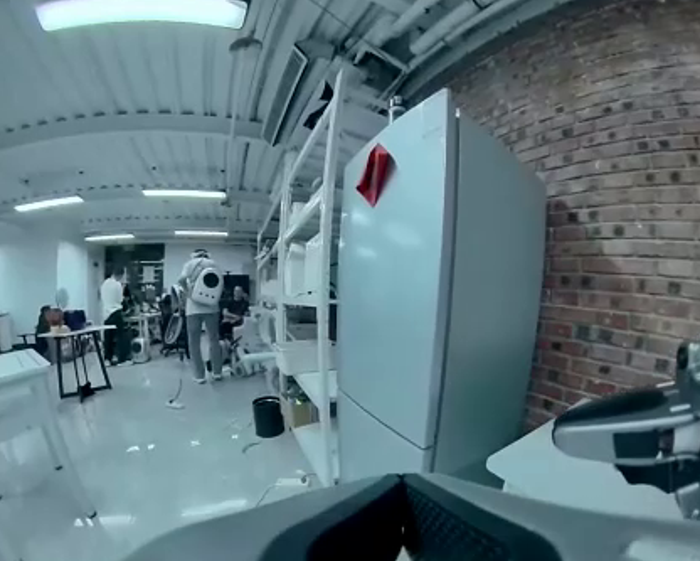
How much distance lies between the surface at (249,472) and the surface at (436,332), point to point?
144.8cm
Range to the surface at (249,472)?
119.1cm
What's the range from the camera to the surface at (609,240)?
58.0cm
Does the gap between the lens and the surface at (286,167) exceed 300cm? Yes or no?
no
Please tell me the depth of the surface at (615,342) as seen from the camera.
51.9cm
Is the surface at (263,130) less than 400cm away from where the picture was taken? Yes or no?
yes
